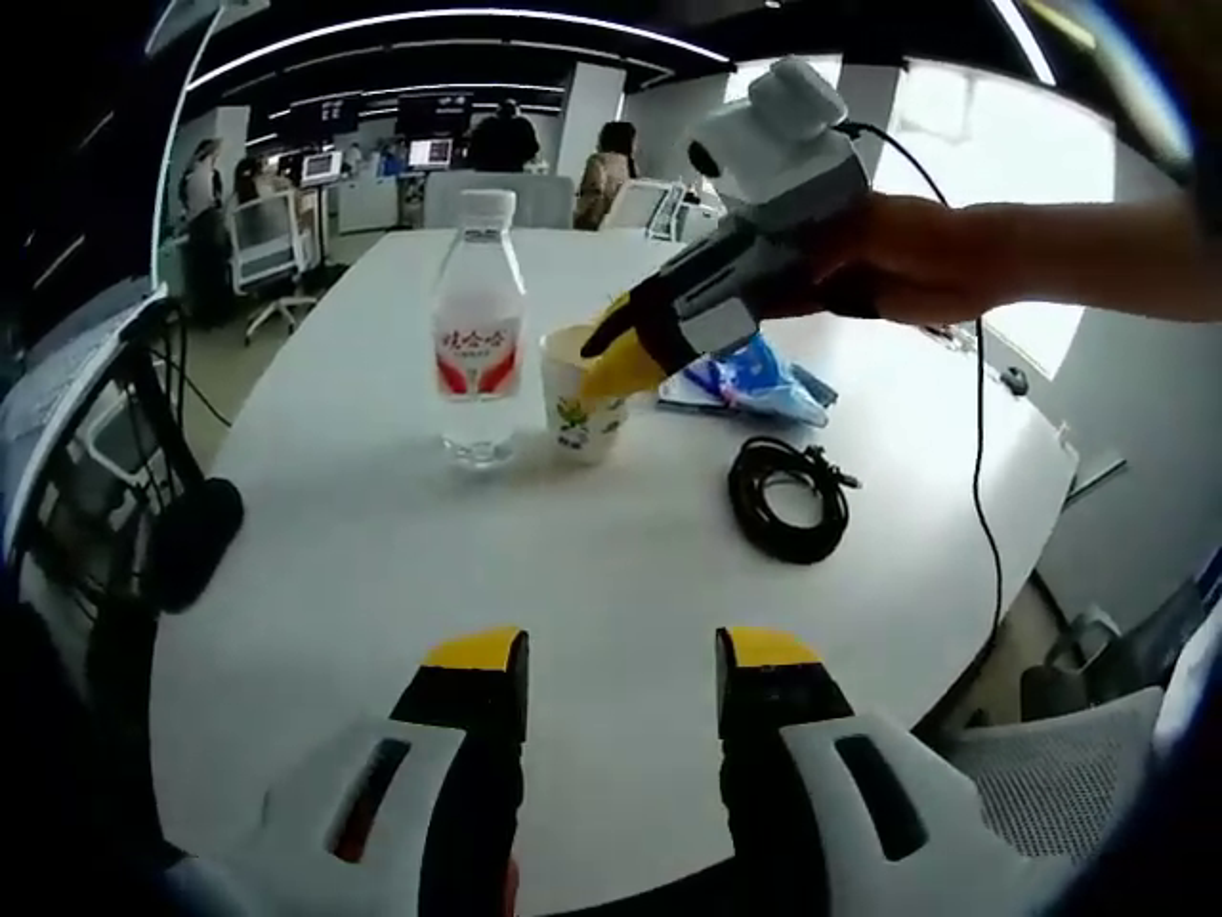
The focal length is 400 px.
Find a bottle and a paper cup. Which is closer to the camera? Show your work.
Bottle: at (482, 291), depth: about 18.6 cm
Paper cup: at (583, 425), depth: about 26.0 cm
Comparison: 18.6 < 26.0
Answer: bottle
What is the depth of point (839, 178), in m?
0.124
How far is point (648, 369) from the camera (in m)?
0.192
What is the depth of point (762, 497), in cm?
27.2
